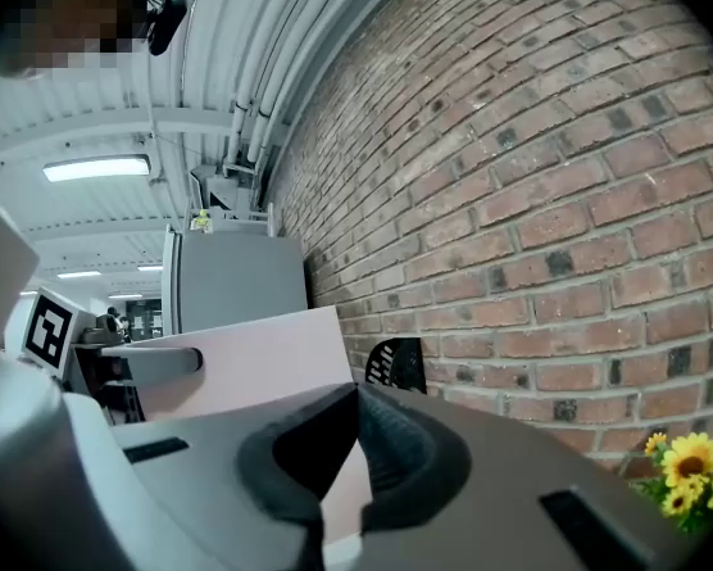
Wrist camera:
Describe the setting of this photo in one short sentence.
It is an indoor space with a brick wall on one side and a white ceiling with pipes and strip lights.

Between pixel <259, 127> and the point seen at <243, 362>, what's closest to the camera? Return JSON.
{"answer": "point seen at <243, 362>"}

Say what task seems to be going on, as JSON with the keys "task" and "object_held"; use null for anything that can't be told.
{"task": null, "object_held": null}

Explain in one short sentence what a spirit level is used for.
A spirit level is used to check whether a surface is perfectly horizontal or vertical.

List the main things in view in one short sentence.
In view are a dark gripper, a pale pink flat surface, a grey cabinet-like box, a black-and-white square marker, yellow flowers, a black slotted object, a brick wall and ceiling lights.

